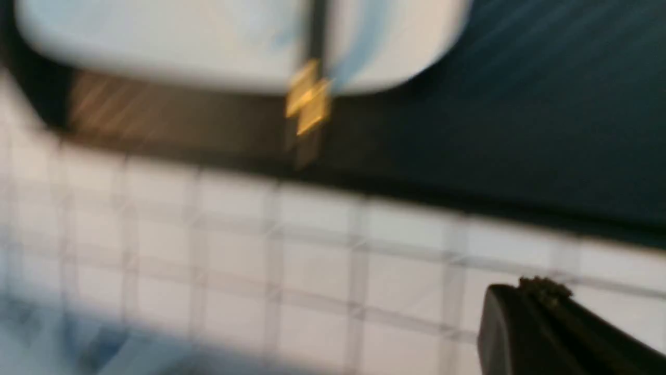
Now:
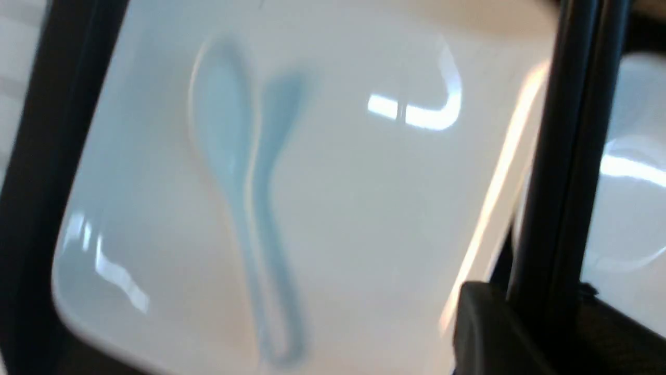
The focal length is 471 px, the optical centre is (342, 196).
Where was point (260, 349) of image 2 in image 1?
[278, 54]
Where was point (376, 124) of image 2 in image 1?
out of view
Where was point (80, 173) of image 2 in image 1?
out of view
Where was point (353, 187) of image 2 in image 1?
out of view
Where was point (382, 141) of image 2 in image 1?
out of view
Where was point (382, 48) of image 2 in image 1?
out of view
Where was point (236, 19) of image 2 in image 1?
out of view
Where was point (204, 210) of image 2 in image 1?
out of view
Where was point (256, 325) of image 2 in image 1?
[270, 27]
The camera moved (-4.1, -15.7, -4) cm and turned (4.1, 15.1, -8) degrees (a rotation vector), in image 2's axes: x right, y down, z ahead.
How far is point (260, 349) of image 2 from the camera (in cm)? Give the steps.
Same point in image 1: (278, 54)
Lens distortion: small
With the camera's turn undone = (278, 54) rotated by (-4.1, -15.1, 8) degrees = (167, 65)
Shift in y = 65 - 349 = -284 px
Pixels from centre = 65 - 196 = -131 px
Depth = (focal length × move down - pixels from centre × move ahead) / shift = (471 × (-15.7) - (-131) × (-4)) / (-284) = (-7394.7 - 524) / (-284) = -7918.7 / (-284) = 27.9 cm
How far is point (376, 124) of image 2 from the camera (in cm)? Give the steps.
Same point in image 1: out of view, so can't triangulate
Depth ≈ 26.9 cm
